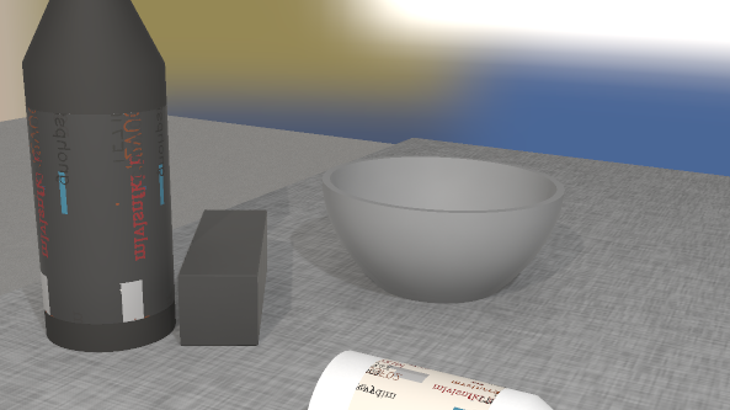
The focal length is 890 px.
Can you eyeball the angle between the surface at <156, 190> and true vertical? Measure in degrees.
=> Approx. 0 deg.
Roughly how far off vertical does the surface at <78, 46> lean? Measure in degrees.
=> Approx. 27 deg.
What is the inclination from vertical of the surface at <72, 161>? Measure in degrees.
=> Approx. 0 deg.
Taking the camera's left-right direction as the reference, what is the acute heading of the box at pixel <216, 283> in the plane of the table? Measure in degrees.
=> Approx. 86 deg.
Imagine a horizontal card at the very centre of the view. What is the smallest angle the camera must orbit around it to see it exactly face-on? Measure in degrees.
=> Approx. 75 deg.
